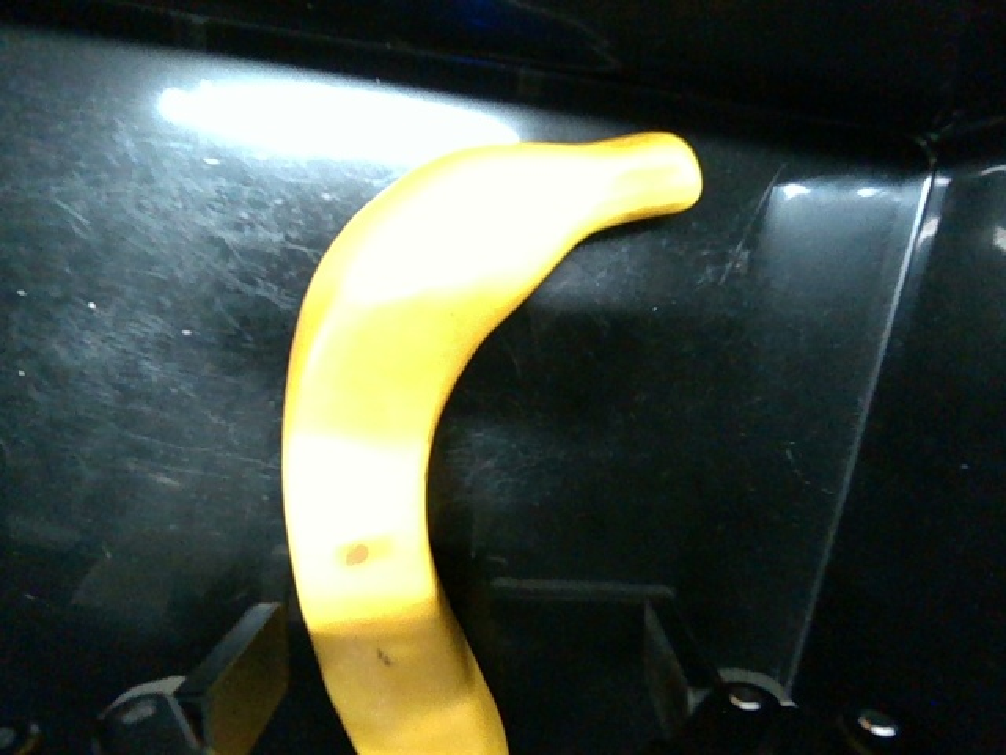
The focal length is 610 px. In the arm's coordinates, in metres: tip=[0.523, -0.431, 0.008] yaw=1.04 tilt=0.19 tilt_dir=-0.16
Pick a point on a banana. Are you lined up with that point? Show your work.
Banana: at (459, 239)
Where the gripper would land: (469, 614)
Offset right in the image ~ 0.001 m
Offset up in the image ~ 0.098 m
Image right, in the arm's axes = (cos(yaw), sin(yaw)) = (cos(1.04), sin(1.04)) = (0.506, 0.862)
Image up, in the arm's axes = (-sin(yaw), cos(yaw)) = (-0.862, 0.506)
Move = offset right * image right + offset up * image up = 0.001 * (0.506, 0.862) + 0.098 * (-0.862, 0.506) = (-0.084, 0.050) m
Goal = tip + move = (0.523, -0.431) + (-0.084, 0.050) = (0.439, -0.381) m
Length of the move = sqrt((-0.084)**2 + 0.050**2) = 0.098 m
Lined up (within 0.02 m)? 0.098 >= 0.02, so no
